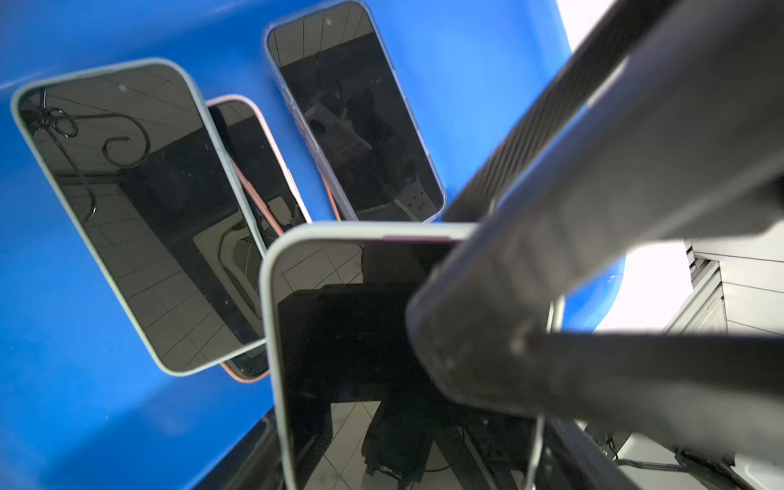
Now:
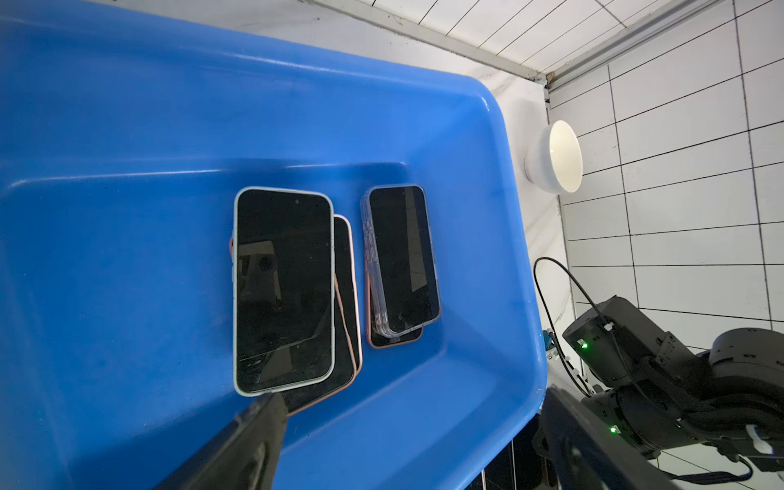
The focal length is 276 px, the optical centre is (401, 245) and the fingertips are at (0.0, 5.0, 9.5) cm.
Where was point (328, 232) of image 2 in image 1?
[201, 127]
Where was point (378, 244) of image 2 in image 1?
[311, 124]
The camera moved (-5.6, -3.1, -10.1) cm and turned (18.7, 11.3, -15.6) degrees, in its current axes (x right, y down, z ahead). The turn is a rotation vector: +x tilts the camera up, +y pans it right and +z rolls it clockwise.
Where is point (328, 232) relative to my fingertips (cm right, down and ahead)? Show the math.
In image 1: (201, 127)
Lens distortion: small
With the camera's turn undone = (201, 127) rotated by (-18.7, -11.3, 15.6) degrees = (167, 155)
Parallax in x = 167 - 328 = -161 px
Pixels from centre = 167 - 401 = -234 px
Depth = (focal length × move right - pixels from centre × move ahead) / parallax = (276 × (-5.6) - (-234) × (-10.1)) / (-161) = (-1545.6 - 2363.4) / (-161) = -3909 / (-161) = 24.3 cm
Right of the camera ≈ -6.5 cm
Down from the camera ≈ -1.0 cm
From the fingertips = (right, down, depth) - fingertips = (-6.5, -1.0, 24.3) - (0.0, 5.0, 9.5) = (-6.5, -6.0, 14.8) cm
Between the fingers? no
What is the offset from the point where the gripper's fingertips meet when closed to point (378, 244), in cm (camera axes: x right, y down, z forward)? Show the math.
In image 1: (311, 124)
Lens distortion: small
With the camera's turn undone = (311, 124) rotated by (-18.7, -11.3, 15.6) degrees = (283, 189)
Parallax in x = 283 - 378 = -95 px
Pixels from centre = 283 - 401 = -118 px
Depth = (focal length × move right - pixels from centre × move ahead) / parallax = (276 × (-5.6) - (-118) × (-10.1)) / (-95) = (-1545.6 - 1191.8) / (-95) = -2737.4 / (-95) = 28.8 cm
Right of the camera = (x - centre x) × depth / focal length = (378 - 401) × 28.8 / 276 = -2.4 cm
Down from the camera = (y - centre y) × depth / focal length = (244 - 245) × 28.8 / 276 = -0.1 cm
From the fingertips = (right, down, depth) - fingertips = (-2.4, -0.1, 28.8) - (0.0, 5.0, 9.5) = (-2.4, -5.1, 19.3) cm
Between the fingers? no
